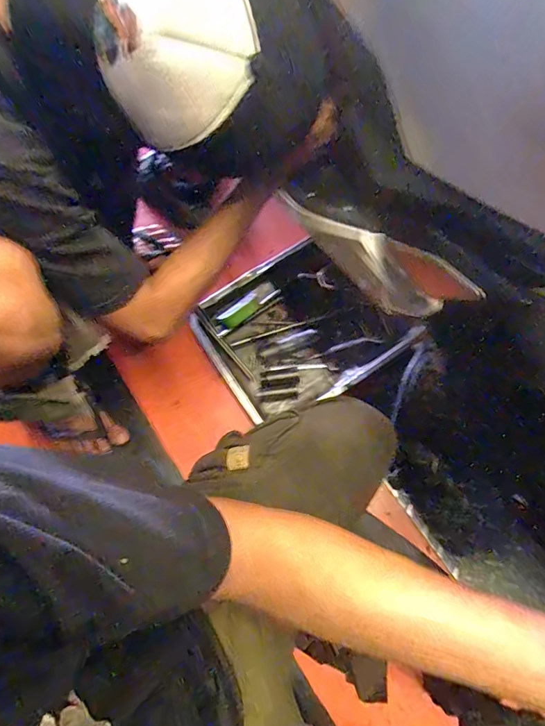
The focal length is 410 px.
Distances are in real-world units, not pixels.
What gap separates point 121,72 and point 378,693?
35.10 inches

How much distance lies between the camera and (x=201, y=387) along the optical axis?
77.6cm

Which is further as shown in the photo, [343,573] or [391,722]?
[391,722]

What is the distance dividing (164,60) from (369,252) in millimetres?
247

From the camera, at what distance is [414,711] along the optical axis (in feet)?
2.03

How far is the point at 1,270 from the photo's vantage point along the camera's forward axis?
358 mm

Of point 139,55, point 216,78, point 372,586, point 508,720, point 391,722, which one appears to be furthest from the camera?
point 391,722

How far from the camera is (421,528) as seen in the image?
28.28 inches

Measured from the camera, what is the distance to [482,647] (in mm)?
242

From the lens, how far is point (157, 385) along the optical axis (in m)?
0.75

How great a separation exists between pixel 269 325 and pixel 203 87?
1.453 ft

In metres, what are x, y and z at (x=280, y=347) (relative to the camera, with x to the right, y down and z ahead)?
(0.015, -0.029, 0.793)

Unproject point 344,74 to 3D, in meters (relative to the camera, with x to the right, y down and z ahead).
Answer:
(0.080, -0.318, 0.465)

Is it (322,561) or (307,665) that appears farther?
(307,665)

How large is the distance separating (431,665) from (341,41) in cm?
57.3

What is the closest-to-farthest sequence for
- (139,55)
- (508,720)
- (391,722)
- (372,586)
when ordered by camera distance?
(372,586) < (139,55) < (508,720) < (391,722)

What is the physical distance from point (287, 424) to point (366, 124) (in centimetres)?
37.5

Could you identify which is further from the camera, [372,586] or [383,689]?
[383,689]

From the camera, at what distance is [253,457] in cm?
50.2

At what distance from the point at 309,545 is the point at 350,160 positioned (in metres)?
0.46

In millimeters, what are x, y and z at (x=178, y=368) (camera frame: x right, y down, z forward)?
(-169, 11, 738)

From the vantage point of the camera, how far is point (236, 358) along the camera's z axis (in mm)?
776

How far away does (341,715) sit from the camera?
25.21 inches
